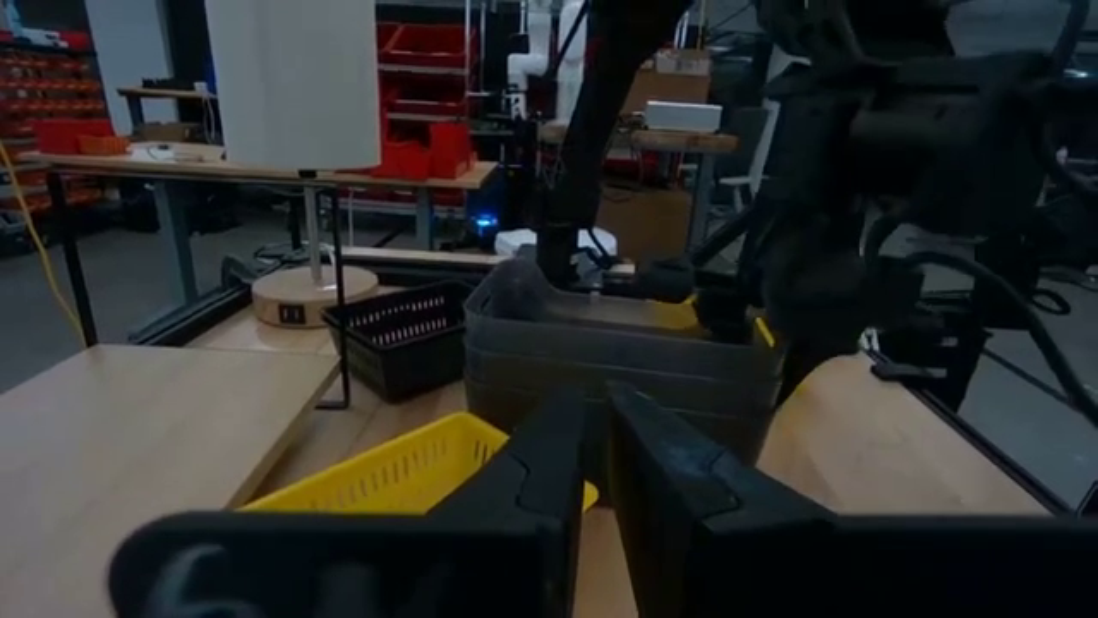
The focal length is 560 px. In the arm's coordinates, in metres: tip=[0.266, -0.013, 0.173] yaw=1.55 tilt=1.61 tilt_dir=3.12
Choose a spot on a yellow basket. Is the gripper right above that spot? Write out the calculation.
Yellow basket: at (398, 479)
Going straight down, the gripper lands: below the image
Offset right in the image ≈ -0.087 m
Offset up in the image ≈ 0.170 m
Image right, in the arm's axes = (cos(yaw), sin(yaw)) = (cos(1.55), sin(1.55)) = (0.021, 1.000)
Image up, in the arm's axes = (-sin(yaw), cos(yaw)) = (-1.000, 0.021)
Move = offset right × image right + offset up × image up = -0.087 × (0.021, 1.000) + 0.170 × (-1.000, 0.021) = (-0.172, -0.083) m
New position = tip + move = (0.266, -0.013) + (-0.172, -0.083) = (0.094, -0.096) m
Length of the move = √((-0.172)² + (-0.083)²) = 0.191 m
Lined up (within 0.02 m)? 0.191 ≥ 0.02, so no
